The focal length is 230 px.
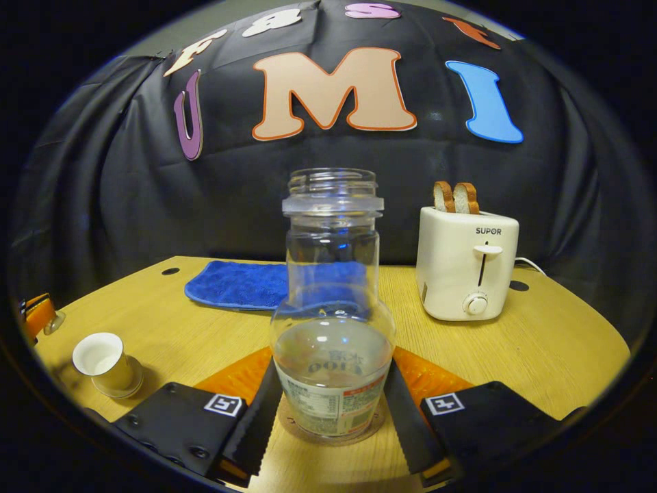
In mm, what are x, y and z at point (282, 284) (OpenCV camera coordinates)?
(-70, 64, 318)

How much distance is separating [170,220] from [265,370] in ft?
2.25

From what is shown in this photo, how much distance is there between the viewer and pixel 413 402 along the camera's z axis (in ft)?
0.20

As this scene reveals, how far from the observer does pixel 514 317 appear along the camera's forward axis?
0.657ft

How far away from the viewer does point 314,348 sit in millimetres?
73

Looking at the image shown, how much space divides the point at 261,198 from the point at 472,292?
0.44 m

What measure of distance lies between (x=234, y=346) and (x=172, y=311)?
15.7 cm

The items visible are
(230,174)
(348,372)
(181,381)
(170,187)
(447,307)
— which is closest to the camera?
(348,372)

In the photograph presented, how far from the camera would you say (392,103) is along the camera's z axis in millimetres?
315

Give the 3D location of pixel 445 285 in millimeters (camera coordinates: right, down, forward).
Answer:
(133, 49, 220)

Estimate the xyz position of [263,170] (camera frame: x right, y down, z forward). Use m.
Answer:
(-0.140, -0.184, 0.427)

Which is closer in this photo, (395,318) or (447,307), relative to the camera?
(447,307)

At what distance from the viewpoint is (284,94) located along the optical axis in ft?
1.14

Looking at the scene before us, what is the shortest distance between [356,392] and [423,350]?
15.8cm

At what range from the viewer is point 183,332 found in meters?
0.22

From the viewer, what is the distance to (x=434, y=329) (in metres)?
0.22

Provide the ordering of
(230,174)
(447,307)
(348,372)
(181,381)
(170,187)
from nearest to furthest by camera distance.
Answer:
(348,372), (181,381), (447,307), (230,174), (170,187)

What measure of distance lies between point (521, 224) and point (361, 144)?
385 mm

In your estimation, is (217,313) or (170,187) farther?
(170,187)

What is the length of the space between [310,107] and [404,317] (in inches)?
17.74

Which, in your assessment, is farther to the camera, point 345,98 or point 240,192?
point 240,192

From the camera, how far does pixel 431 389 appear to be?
0.232ft

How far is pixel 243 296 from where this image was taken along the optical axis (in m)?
0.29
